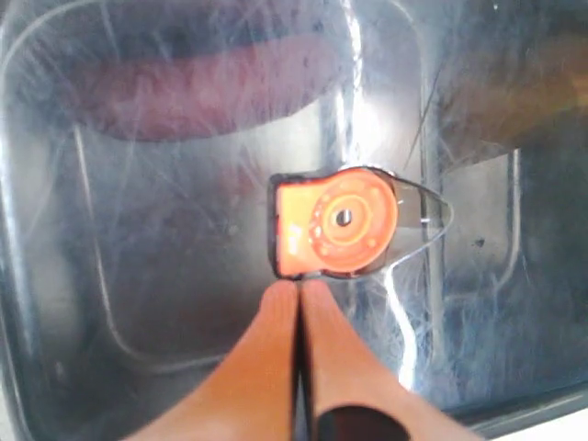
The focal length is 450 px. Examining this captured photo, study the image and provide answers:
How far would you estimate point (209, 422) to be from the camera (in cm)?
6.2

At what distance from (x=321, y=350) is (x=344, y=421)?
0.02 metres

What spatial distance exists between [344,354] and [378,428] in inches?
0.90

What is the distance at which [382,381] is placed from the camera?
7.4cm

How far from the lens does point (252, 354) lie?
0.08 m

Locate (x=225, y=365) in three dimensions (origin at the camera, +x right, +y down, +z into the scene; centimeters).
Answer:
(-1.2, 2.9, 7.9)

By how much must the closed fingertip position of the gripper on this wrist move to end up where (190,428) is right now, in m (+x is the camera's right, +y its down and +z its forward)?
(-0.015, -0.002, -0.060)

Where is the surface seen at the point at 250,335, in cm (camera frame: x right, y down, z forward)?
(-0.8, 2.7, 8.9)

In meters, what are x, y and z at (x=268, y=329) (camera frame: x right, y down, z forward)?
(-0.005, 0.026, 0.092)

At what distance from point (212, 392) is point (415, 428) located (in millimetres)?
30

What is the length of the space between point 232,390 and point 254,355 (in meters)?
0.01

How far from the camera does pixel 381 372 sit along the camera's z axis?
3.04 inches

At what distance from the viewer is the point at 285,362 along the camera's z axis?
8.1cm

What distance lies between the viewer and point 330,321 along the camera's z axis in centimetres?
9.5

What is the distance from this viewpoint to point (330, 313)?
99 millimetres

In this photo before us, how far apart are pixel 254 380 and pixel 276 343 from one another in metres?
0.01

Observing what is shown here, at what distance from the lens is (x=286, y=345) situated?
8.6 centimetres

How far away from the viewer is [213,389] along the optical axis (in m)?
0.07

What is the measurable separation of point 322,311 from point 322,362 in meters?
0.02
